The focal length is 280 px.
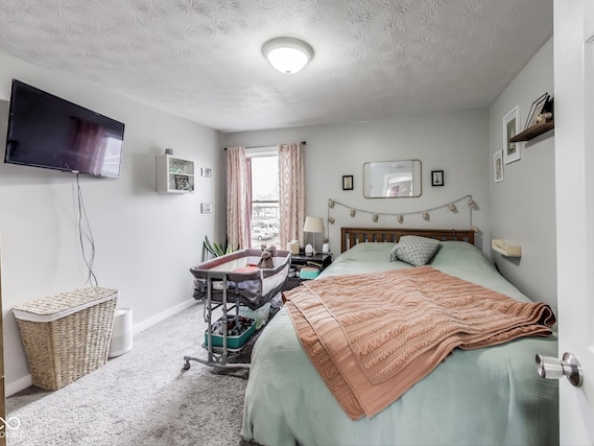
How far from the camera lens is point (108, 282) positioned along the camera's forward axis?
2816 mm

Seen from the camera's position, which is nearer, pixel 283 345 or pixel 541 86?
pixel 283 345

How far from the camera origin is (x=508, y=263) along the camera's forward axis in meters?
2.61

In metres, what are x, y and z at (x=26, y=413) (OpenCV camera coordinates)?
(-1.73, 1.22, 1.92)

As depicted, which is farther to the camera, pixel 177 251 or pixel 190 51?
pixel 177 251

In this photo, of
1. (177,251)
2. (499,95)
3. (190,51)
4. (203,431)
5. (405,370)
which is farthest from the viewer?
(177,251)

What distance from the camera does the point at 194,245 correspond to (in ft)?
12.9

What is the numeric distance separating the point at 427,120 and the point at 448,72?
1.16m

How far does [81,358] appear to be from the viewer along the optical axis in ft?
7.49

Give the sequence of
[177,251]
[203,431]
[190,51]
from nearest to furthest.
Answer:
[203,431] → [190,51] → [177,251]

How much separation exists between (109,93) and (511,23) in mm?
3301

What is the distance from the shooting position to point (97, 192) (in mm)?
2709

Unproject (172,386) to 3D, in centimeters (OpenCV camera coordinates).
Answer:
(-91, 120, 213)

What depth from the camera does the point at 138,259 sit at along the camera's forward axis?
10.2ft

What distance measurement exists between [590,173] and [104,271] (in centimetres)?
334

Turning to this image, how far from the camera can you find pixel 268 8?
161 centimetres

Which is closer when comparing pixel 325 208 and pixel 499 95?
pixel 499 95

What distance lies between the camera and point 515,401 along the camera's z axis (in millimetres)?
1053

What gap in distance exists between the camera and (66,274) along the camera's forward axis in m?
2.48

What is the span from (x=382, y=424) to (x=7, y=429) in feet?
7.22

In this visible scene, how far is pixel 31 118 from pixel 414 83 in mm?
2999

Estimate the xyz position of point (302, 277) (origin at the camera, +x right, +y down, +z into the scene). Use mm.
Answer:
(72, 660, 3434)

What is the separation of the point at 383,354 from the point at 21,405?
2.44 metres
